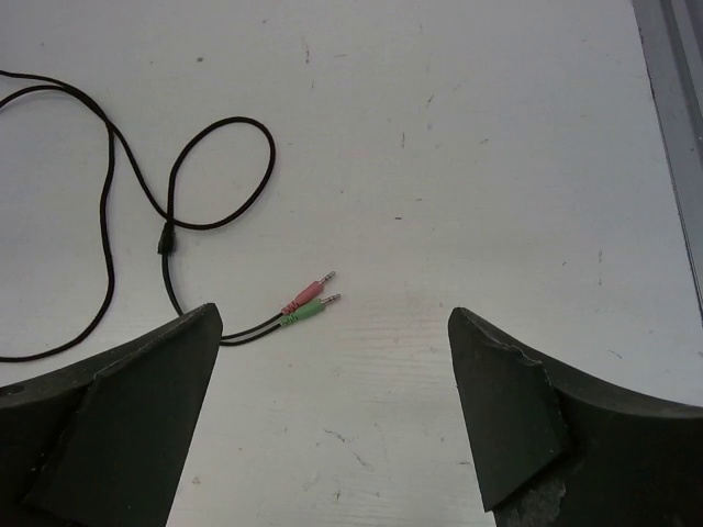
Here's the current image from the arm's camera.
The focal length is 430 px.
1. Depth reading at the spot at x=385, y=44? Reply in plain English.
Measured from the camera, the spot at x=385, y=44 is 15.0 in away.
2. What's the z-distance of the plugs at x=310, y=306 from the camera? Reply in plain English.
The camera is separated from the plugs at x=310, y=306 by 12.4 in.
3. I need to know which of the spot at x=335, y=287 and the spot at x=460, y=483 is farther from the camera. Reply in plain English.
From the camera's viewpoint, the farther of the spot at x=335, y=287 and the spot at x=460, y=483 is the spot at x=335, y=287.
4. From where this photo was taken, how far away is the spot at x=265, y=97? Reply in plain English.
From the lens, the spot at x=265, y=97 is about 15.3 in away.
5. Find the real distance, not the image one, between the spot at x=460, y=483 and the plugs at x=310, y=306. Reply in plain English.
Straight-line distance, the spot at x=460, y=483 to the plugs at x=310, y=306: 6.0 in.
